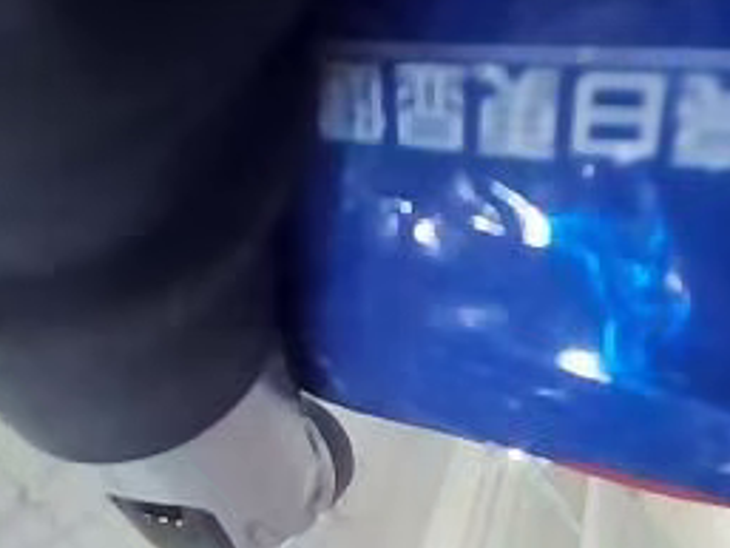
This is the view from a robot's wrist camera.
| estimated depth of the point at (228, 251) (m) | 0.07 |
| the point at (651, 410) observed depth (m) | 0.08 |
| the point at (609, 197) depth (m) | 0.07 |
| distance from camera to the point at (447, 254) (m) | 0.08 |
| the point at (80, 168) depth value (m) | 0.06 |
